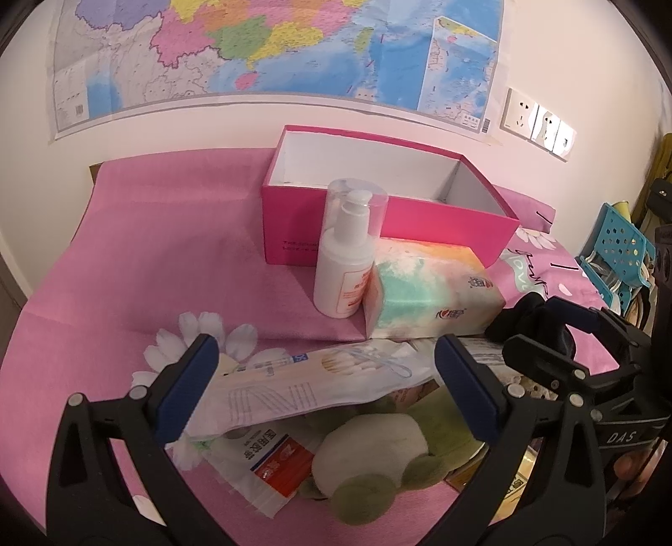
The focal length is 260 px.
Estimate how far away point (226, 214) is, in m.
0.331
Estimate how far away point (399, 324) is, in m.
0.194
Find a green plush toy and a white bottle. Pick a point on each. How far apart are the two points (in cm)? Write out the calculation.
Green plush toy: at (374, 454), depth ≈ 10.2 cm
White bottle: at (346, 245), depth ≈ 18.4 cm
Difference across the image ≈ 10.9 cm
Depth difference = 18.4 - 10.2 = 8.2 cm
Total distance = √(difference across the image² + depth difference²) = √(10.9² + 8.2²) = 13.6 cm
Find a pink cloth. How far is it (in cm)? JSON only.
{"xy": [166, 241], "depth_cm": 27.7}
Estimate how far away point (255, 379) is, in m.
0.144
